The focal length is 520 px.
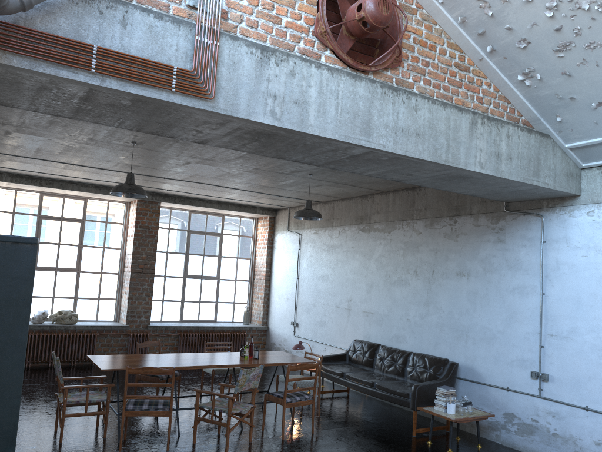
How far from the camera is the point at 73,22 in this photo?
362cm

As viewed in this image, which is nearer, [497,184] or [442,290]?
[497,184]

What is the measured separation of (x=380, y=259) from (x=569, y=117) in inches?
183

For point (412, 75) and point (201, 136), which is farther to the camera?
point (412, 75)

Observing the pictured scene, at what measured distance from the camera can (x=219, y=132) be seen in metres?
4.75

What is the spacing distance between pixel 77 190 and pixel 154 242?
6.69 feet

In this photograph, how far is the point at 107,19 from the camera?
3746 millimetres

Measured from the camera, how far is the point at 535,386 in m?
6.97

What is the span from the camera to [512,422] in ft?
23.7

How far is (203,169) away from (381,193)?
3477 mm

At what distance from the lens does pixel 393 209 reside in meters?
9.80

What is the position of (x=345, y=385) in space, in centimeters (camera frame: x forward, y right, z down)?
(889, 77, 271)

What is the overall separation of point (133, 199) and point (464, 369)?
26.6 feet

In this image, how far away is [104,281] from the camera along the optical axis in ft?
40.4

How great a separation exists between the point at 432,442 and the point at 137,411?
13.1 feet

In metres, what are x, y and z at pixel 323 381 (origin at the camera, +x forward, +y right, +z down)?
(10.43, 0.44, 3.11)

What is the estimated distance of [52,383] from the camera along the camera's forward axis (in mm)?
9310

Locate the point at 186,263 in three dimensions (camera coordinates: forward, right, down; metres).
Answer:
(13.34, -2.93, 0.97)

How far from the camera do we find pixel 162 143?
7.28 metres

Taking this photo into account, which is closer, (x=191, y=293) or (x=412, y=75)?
(x=412, y=75)

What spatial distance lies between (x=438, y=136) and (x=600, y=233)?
270cm

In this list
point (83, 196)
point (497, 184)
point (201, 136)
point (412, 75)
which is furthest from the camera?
point (83, 196)

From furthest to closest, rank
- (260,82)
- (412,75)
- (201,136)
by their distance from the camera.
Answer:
(412,75), (201,136), (260,82)
